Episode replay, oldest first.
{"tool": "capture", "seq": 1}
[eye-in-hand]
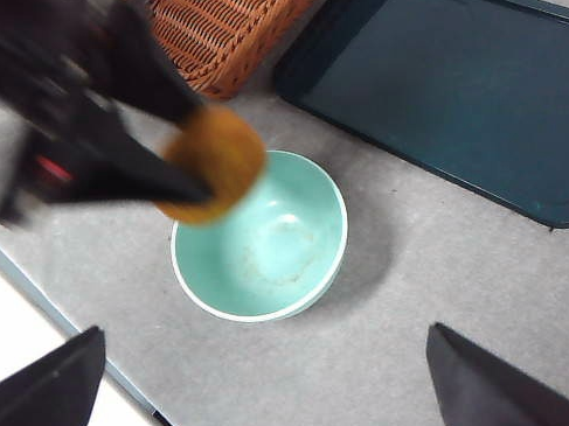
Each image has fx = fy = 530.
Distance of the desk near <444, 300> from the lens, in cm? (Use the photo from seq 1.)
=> Around 35 cm.
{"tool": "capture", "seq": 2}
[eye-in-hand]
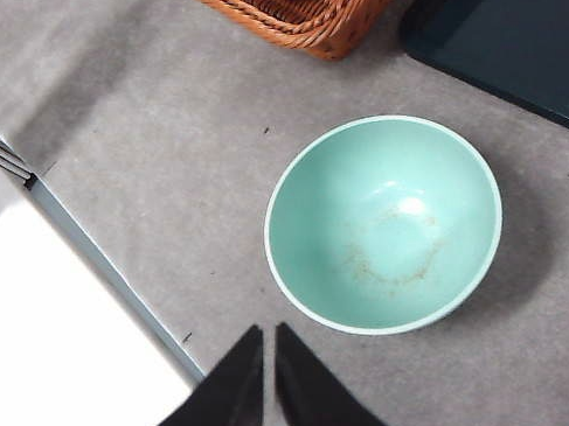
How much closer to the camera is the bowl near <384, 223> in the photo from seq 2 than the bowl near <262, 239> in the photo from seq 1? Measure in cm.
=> 7 cm.
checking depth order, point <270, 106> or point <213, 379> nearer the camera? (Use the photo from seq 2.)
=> Point <213, 379>.
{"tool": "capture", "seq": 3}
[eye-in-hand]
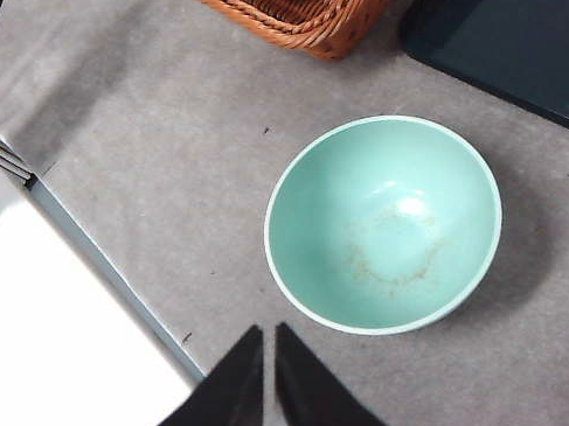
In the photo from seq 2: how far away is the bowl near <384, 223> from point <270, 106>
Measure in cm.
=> Around 13 cm.
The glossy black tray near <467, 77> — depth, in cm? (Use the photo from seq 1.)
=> Around 40 cm.
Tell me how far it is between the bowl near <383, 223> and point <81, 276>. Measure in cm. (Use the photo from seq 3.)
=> Around 23 cm.
